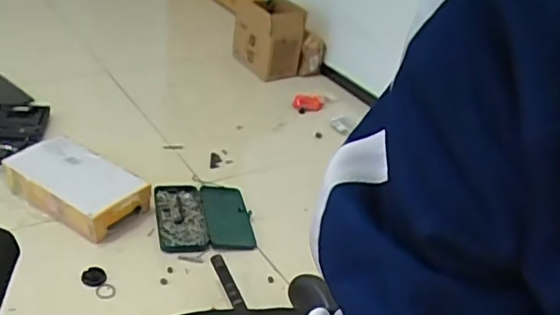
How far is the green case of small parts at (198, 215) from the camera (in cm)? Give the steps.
Endpoints: (156, 219), (250, 219)
Real size ≈ 24.3 cm
Size in the image = 250 - 156 = 94 px
Focal length ≈ 570 px
Distance = focal length * real size / size in the image = 570 * 24.3 / 94 = 147.4 cm
